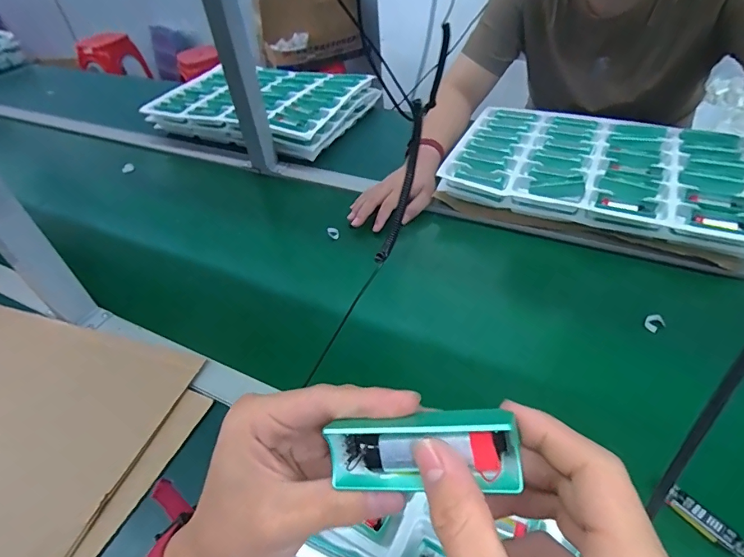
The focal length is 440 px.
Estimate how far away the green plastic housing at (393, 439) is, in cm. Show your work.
Opposite edges: (329, 451), (520, 451)
Physical size ≈ 8.0 cm
Size in pixels = 520 - 329 = 191 px
Distance = focal length · physical size / size in pixels = 440 · 8.0 / 191 = 18.4 cm
